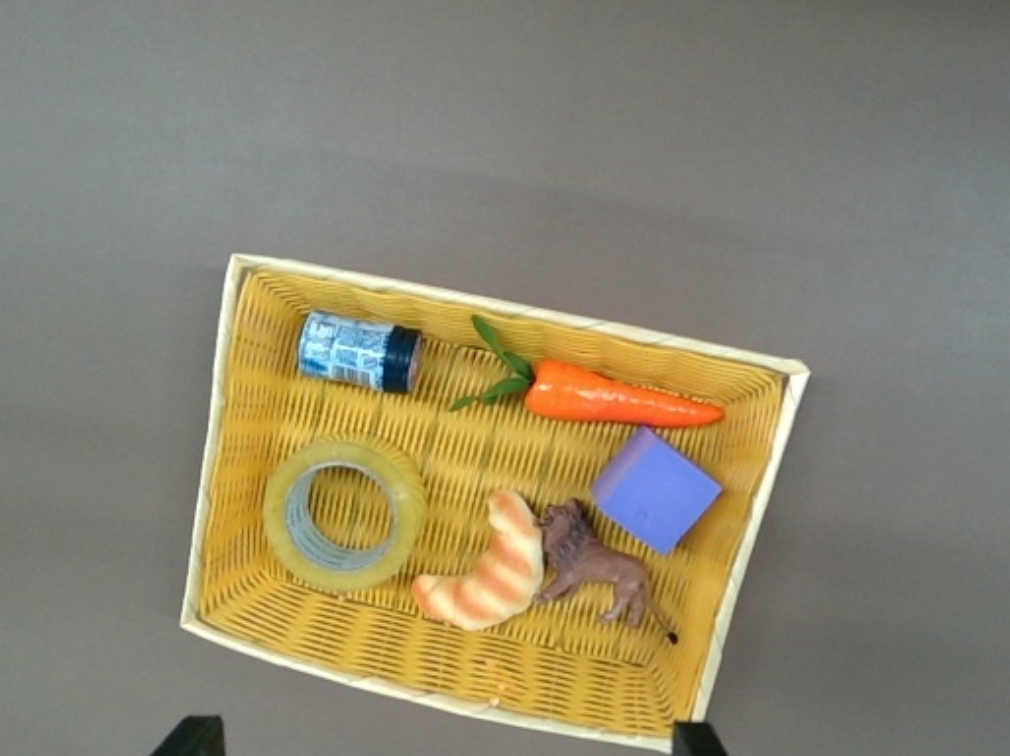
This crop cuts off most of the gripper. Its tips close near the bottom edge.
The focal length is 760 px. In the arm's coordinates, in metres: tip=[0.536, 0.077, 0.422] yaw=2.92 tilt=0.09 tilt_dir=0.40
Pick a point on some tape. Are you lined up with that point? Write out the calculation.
Tape: pixel (336, 568)
Going straight down, the gripper lands at: (526, 448)
Offset right in the image: about -0.137 m
Offset up in the image: about -0.080 m
Image right, in the arm's axes = (cos(yaw), sin(yaw)) = (cos(2.92), sin(2.92)) = (-0.976, 0.220)
Image up, in the arm's axes = (-sin(yaw), cos(yaw)) = (-0.220, -0.976)
Move = offset right * image right + offset up * image up = -0.137 * (-0.976, 0.220) + (-0.080) * (-0.220, -0.976) = (0.151, 0.048) m
New position = tip + move = (0.536, 0.077) + (0.151, 0.048) = (0.687, 0.125) m
Distance to move = sqrt(0.151^2 + 0.048^2) = 0.158 m
Lined up (within 0.02 m)? 0.158 >= 0.02, so no
